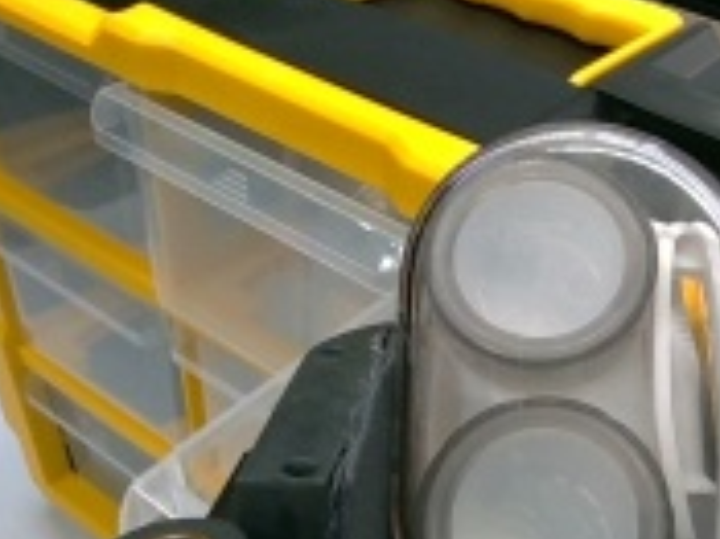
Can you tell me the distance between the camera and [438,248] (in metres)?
0.10

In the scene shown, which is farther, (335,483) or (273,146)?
(273,146)

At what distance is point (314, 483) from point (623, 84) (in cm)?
20.4

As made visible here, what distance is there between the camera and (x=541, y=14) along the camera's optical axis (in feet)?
1.04

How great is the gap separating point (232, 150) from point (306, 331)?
5.9cm

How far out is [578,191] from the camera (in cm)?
9.6

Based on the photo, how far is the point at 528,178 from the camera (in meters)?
0.10

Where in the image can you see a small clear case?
[582,405]

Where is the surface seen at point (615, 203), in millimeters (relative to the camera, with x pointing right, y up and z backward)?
(28, 7, -95)

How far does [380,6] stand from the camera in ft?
1.07

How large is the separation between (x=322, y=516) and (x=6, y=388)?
1.411ft

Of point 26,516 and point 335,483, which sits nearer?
point 335,483

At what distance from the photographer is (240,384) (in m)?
0.32

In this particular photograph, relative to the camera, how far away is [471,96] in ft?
0.78

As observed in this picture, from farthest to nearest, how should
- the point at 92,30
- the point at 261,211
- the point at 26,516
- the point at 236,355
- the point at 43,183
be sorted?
the point at 26,516 > the point at 43,183 > the point at 236,355 > the point at 92,30 > the point at 261,211

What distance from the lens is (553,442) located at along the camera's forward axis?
0.290 feet

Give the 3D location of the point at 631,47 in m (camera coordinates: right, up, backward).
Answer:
(0.085, 0.069, -0.274)

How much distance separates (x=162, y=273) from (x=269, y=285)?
0.05 meters
